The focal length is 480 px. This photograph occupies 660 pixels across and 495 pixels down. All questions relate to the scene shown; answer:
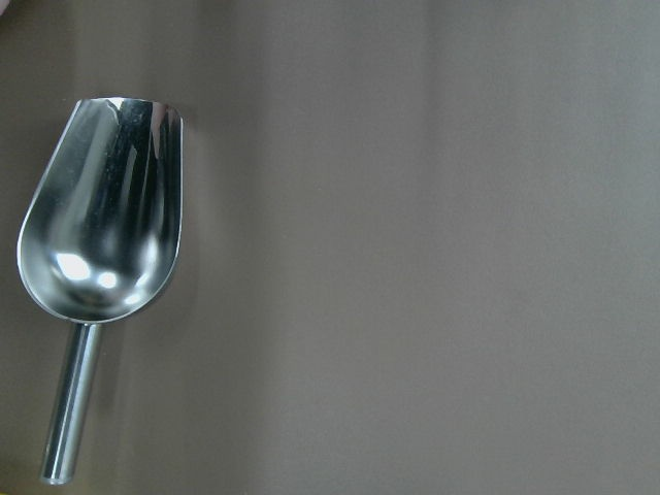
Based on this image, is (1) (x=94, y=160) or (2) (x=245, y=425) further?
(2) (x=245, y=425)

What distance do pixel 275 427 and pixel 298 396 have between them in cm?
2.7

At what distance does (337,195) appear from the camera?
1.036 feet

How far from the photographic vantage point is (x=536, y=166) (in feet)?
1.015

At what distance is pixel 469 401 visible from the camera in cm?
31.8

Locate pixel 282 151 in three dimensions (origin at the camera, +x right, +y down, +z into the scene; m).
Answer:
(-0.033, -0.063, 0.316)

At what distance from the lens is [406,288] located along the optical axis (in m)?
0.316

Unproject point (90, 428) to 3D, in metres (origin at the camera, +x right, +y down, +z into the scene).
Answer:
(-0.167, 0.126, 0.329)

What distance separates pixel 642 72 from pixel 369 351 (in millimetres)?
252

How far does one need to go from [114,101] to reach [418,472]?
1.036 feet

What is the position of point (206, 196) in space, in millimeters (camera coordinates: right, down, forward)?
(-83, -33, 320)

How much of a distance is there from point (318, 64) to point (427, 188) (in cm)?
10.8

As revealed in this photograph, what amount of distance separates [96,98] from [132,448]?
24.0cm

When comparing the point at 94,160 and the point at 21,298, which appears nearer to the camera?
the point at 94,160

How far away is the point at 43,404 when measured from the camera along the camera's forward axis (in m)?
0.329

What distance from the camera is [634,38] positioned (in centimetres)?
30.3

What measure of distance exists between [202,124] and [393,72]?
0.427 feet

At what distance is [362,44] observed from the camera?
31.1 centimetres

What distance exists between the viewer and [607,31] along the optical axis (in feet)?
0.997

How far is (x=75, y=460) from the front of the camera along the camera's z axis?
281 mm
